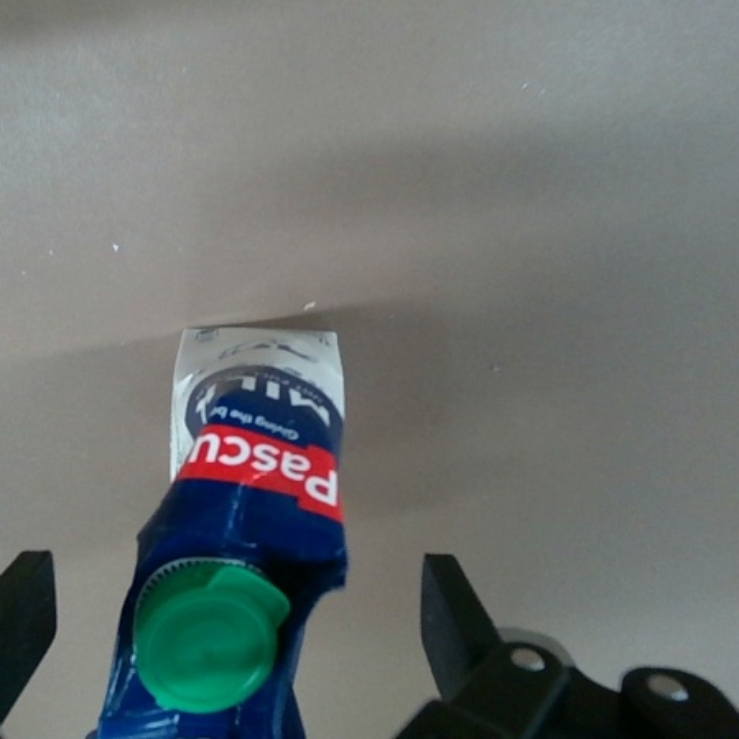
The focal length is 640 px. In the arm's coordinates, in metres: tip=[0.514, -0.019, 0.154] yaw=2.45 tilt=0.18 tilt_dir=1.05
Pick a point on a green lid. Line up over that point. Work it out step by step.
Green lid: at (209, 619)
Spot straight below the gripper: (238, 592)
Error right in the image ≈ -0.004 m
Error up in the image ≈ 0.013 m, after correcting for the viewing angle (in raw pixels, the point is below the landing spot)
Image right, in the arm's axes = (cos(yaw), sin(yaw)) = (cos(2.45), sin(2.45)) = (-0.770, 0.638)
Image up, in the arm's axes = (-sin(yaw), cos(yaw)) = (-0.638, -0.770)
Move = error right × image right + error up × image up = -0.004 × (-0.770, 0.638) + 0.013 × (-0.638, -0.770) = (-0.005, -0.013) m
Goal = tip + move = (0.514, -0.019) + (-0.005, -0.013) = (0.509, -0.032) m
Distance to move = √((-0.005)² + (-0.013)²) = 0.014 m
Already lined up (within 0.02 m)? 0.014 < 0.02, so yes
